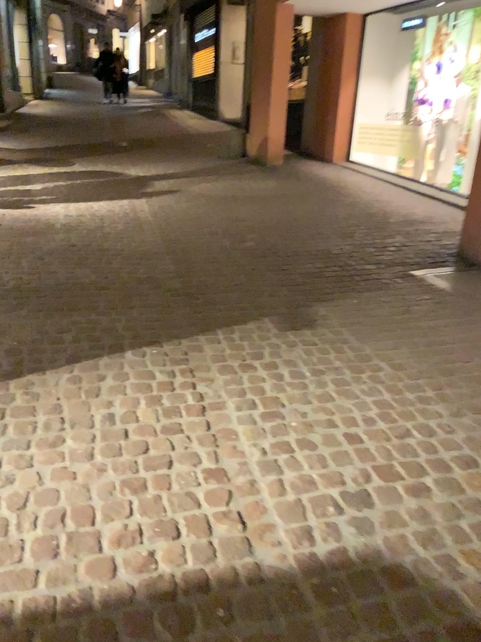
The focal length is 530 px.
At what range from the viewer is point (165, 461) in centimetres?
203

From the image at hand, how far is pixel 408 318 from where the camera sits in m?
3.41

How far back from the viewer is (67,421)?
87.3 inches

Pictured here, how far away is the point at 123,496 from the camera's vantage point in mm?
1847

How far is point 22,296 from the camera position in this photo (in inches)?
133

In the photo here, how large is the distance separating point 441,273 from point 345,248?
88 centimetres

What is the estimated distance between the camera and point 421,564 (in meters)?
1.66

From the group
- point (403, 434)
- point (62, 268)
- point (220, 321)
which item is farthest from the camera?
point (62, 268)

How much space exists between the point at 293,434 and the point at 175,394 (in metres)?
0.59

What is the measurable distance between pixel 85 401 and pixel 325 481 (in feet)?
3.60

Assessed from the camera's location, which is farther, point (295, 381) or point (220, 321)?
point (220, 321)

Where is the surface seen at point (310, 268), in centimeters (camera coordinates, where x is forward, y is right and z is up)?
(424, 57, 36)

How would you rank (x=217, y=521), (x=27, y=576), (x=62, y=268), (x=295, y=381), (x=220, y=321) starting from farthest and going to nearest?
(x=62, y=268), (x=220, y=321), (x=295, y=381), (x=217, y=521), (x=27, y=576)

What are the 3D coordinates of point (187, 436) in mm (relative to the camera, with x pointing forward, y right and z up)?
(2186, -212, -501)

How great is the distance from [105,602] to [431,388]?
5.92 ft

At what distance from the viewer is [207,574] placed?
5.17 feet

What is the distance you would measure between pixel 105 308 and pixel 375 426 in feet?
5.90

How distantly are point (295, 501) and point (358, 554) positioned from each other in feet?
0.92

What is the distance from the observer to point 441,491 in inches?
77.4

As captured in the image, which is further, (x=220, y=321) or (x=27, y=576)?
(x=220, y=321)

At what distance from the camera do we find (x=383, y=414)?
7.91 feet

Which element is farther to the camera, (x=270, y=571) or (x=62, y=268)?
(x=62, y=268)

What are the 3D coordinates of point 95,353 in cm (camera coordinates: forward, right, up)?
(276, -75, -20)
